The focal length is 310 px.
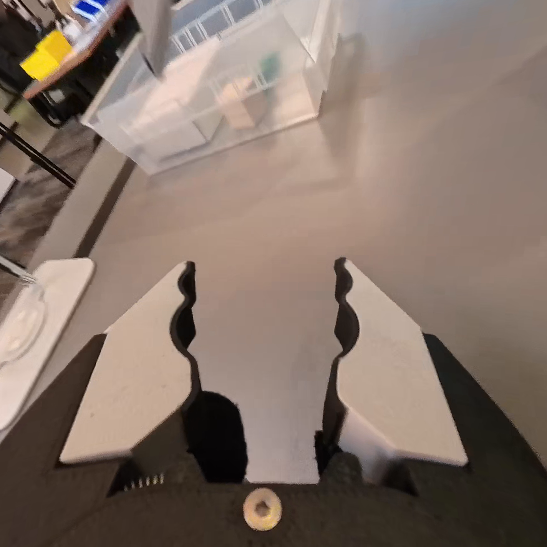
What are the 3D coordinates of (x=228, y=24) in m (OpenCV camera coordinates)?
(-0.064, -0.345, 0.463)

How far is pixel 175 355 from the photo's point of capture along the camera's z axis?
3.17 inches

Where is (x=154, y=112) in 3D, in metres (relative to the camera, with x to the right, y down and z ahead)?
(-0.138, -0.181, 0.367)

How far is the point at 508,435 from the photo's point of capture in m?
0.063

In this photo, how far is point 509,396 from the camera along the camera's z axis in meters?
0.152

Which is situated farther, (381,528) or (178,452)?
(178,452)

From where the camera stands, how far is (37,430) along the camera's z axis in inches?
2.40

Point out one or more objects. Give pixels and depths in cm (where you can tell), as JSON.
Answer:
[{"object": "bench", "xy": [415, 224], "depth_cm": 22.6}, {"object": "clear bin", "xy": [216, 101]}]

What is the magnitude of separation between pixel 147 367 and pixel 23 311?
47.4 centimetres

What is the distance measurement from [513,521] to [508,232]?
18.9cm

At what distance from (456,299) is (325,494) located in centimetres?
17.2

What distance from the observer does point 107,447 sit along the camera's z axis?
58 millimetres

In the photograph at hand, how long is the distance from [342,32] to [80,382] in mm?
493

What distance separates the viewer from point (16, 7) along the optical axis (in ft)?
8.719

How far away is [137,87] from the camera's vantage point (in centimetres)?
47.6

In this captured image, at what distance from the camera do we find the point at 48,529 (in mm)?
46
